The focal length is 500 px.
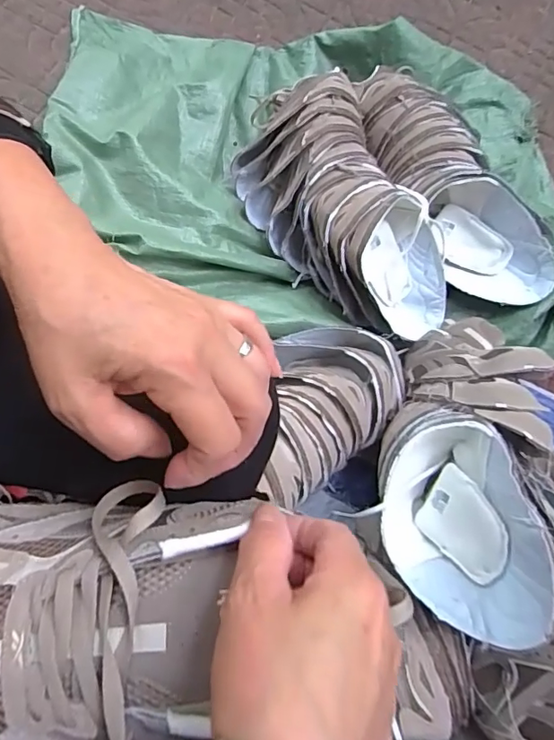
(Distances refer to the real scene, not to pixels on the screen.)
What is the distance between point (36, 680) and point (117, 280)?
0.18 metres

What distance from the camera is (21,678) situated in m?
0.23

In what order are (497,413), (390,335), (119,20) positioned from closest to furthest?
(497,413) < (390,335) < (119,20)

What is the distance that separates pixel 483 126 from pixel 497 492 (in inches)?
27.64

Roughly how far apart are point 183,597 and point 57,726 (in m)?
0.07

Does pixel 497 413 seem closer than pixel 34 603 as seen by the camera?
No

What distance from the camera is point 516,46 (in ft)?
3.27

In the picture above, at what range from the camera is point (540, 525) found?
18.74 inches

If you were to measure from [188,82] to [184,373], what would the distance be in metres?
0.81

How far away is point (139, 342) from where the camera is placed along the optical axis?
197mm

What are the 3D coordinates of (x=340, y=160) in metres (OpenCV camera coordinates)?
(0.093, -0.323, 0.722)

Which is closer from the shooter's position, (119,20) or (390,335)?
(390,335)

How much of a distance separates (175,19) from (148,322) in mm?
1011

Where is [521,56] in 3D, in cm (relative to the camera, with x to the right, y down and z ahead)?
(50.8, -66.5, 100.0)

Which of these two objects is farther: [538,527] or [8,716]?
[538,527]

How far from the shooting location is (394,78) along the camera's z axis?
2.558 ft

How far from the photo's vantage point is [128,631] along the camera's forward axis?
9.38 inches

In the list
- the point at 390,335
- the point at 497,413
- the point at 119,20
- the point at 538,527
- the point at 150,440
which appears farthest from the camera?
the point at 119,20

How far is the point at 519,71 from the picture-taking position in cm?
100.1

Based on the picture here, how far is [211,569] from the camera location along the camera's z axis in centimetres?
25.3

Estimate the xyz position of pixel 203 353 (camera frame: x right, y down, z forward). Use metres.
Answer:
(-0.032, -0.009, 0.211)

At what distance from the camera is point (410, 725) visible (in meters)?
0.54

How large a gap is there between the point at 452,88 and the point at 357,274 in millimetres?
503
